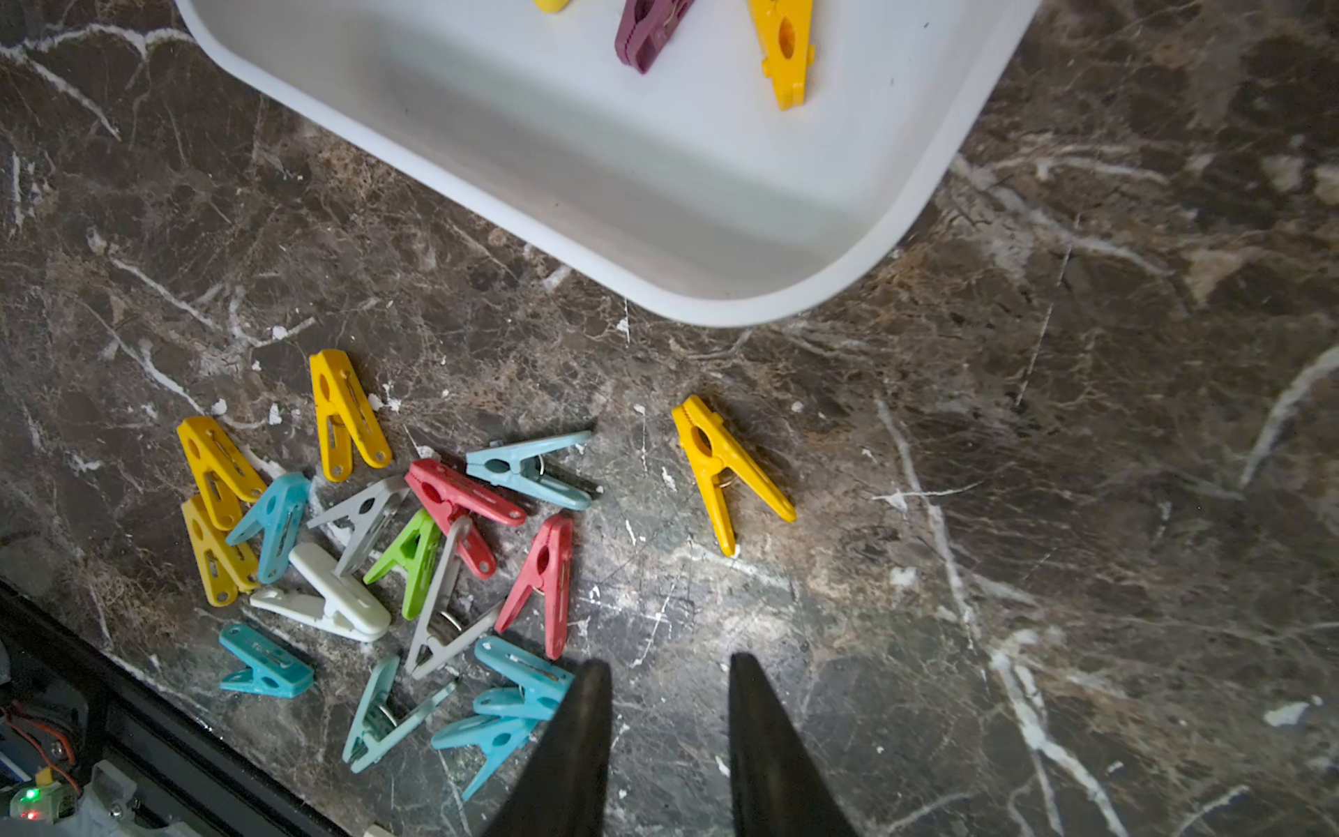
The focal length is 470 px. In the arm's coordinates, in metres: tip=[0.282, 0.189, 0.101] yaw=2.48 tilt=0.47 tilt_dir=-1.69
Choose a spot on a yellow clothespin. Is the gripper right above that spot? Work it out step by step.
Yellow clothespin: pixel (713, 451)
Going straight down, the gripper lands at: (726, 548)
Error right in the picture ≈ -0.005 m
Error up in the picture ≈ 0.034 m
Picture right, in the arm's axes = (cos(yaw), sin(yaw)) = (cos(2.48), sin(2.48)) = (-0.789, 0.614)
Picture up, in the arm's axes = (-sin(yaw), cos(yaw)) = (-0.614, -0.789)
Move = error right × picture right + error up × picture up = -0.005 × (-0.789, 0.614) + 0.034 × (-0.614, -0.789) = (-0.017, -0.030) m
New position = tip + move = (0.282, 0.189) + (-0.017, -0.030) = (0.265, 0.159) m
Distance to move = √((-0.017)² + (-0.030)²) = 0.034 m
Lined up (within 0.02 m)? 0.034 ≥ 0.02, so no
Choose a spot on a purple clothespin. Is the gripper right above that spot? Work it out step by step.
Purple clothespin: pixel (639, 50)
Going straight down, the gripper lands at: (726, 548)
Error right in the picture ≈ -0.032 m
Error up in the picture ≈ 0.164 m
Picture right, in the arm's axes = (cos(yaw), sin(yaw)) = (cos(2.48), sin(2.48)) = (-0.789, 0.614)
Picture up, in the arm's axes = (-sin(yaw), cos(yaw)) = (-0.614, -0.789)
Move = error right × picture right + error up × picture up = -0.032 × (-0.789, 0.614) + 0.164 × (-0.614, -0.789) = (-0.075, -0.149) m
New position = tip + move = (0.282, 0.189) + (-0.075, -0.149) = (0.207, 0.040) m
Distance to move = √((-0.075)² + (-0.149)²) = 0.167 m
Lined up (within 0.02 m)? 0.167 ≥ 0.02, so no
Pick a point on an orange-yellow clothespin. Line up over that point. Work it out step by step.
Orange-yellow clothespin: pixel (230, 483)
Going straight down, the gripper lands at: (726, 548)
Error right in the picture ≈ -0.250 m
Error up in the picture ≈ 0.008 m
Picture right, in the arm's axes = (cos(yaw), sin(yaw)) = (cos(2.48), sin(2.48)) = (-0.789, 0.614)
Picture up, in the arm's axes = (-sin(yaw), cos(yaw)) = (-0.614, -0.789)
Move = error right × picture right + error up × picture up = -0.250 × (-0.789, 0.614) + 0.008 × (-0.614, -0.789) = (0.192, -0.160) m
New position = tip + move = (0.282, 0.189) + (0.192, -0.160) = (0.474, 0.029) m
Distance to move = √(0.192² + (-0.160)²) = 0.250 m
Lined up already (within 0.02 m)? 0.250 ≥ 0.02, so no
